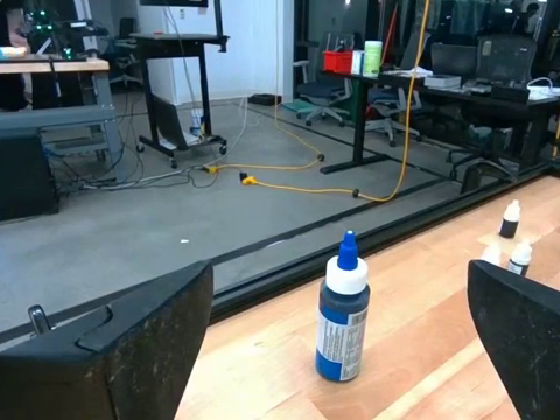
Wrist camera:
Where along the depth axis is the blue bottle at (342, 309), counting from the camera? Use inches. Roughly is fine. 10 inches
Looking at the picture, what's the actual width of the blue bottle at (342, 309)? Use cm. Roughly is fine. 3 centimeters
